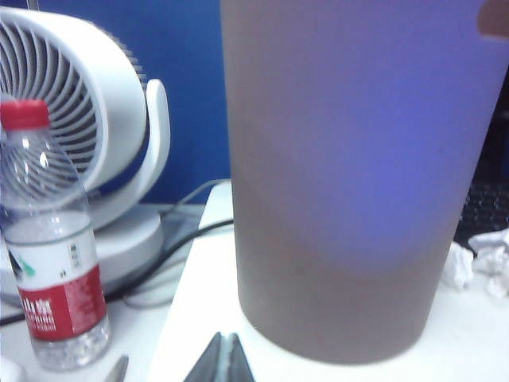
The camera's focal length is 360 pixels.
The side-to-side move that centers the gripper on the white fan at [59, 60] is 179 mm left.
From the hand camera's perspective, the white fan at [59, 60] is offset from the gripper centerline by 24 mm up.
